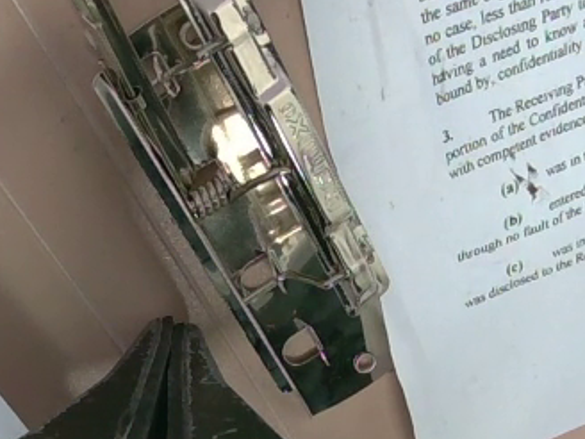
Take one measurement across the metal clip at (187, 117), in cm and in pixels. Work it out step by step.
Physical size ≈ 3.1 cm
Endpoints: (132, 146), (283, 68)
Size in pixels = √((283 - 132)² + (146 - 68)²) = 170 px
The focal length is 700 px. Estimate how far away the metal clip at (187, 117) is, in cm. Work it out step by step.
Depth = focal length × physical size / size in pixels = 700 × 3.1 / 170 = 12.8 cm
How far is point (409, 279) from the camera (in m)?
0.164
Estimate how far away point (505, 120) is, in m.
0.155
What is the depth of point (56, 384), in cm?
15.0
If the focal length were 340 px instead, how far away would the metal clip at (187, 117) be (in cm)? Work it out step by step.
Depth = focal length × physical size / size in pixels = 340 × 3.1 / 170 = 6.2 cm
